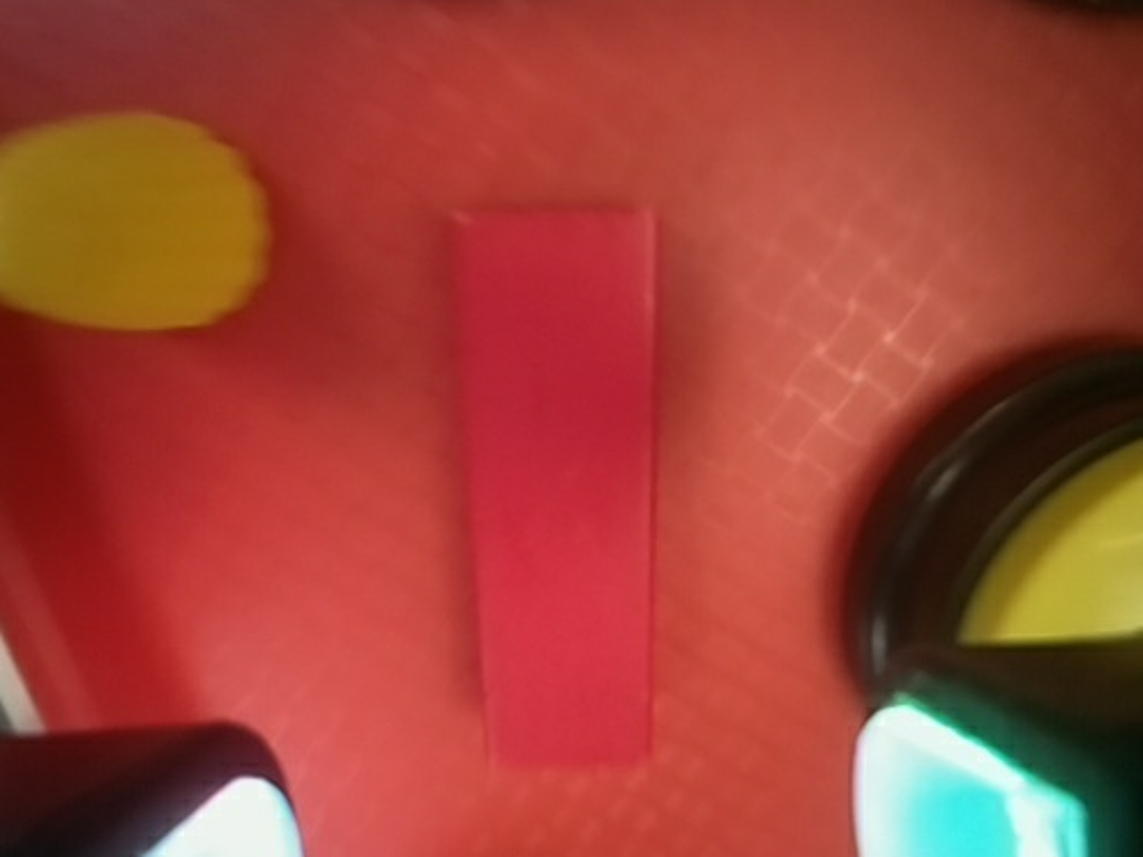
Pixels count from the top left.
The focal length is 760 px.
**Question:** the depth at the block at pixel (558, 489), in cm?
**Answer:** Close to 11.2cm.

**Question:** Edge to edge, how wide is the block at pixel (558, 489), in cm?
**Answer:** roughly 2.7cm

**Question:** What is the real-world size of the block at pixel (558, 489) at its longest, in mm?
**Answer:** I'd put the block at pixel (558, 489) at 88mm.

